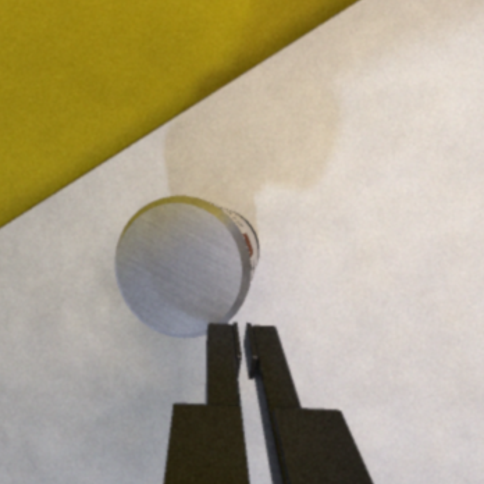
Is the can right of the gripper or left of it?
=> Left.
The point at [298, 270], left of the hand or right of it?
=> Right.
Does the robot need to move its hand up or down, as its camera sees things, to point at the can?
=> Up.
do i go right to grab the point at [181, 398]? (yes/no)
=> No.
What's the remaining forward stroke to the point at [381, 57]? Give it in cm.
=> 14.6 cm.
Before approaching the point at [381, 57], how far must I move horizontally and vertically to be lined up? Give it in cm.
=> Right by 11.3 cm; up by 13.1 cm.
